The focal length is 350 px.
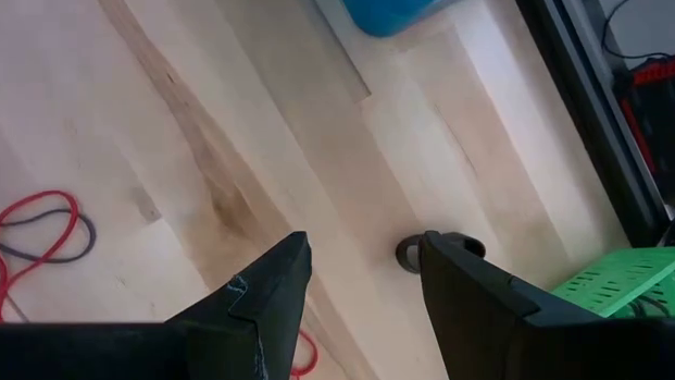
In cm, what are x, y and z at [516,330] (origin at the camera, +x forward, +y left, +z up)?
(6.1, -3.1, -2.4)

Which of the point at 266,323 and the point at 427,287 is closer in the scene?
the point at 266,323

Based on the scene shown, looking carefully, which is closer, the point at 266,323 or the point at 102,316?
the point at 266,323

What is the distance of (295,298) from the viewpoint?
8.5cm

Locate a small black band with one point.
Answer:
[409,254]

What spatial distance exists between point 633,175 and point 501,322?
0.852ft

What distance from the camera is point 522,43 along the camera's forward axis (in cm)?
24.7

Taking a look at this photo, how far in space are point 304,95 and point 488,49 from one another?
0.433 ft

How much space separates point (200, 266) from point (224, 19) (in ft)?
0.472

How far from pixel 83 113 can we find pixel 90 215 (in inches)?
2.17

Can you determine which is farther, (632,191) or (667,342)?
(632,191)

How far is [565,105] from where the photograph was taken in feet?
0.835

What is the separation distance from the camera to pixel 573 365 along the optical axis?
4.9cm

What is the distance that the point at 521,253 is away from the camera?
24.8 cm

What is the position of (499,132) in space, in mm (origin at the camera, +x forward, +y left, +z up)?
(244, -112, 40)

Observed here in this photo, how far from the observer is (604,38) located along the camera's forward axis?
1281mm

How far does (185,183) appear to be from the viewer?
0.201m

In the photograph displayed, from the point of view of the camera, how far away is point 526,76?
24.8 centimetres
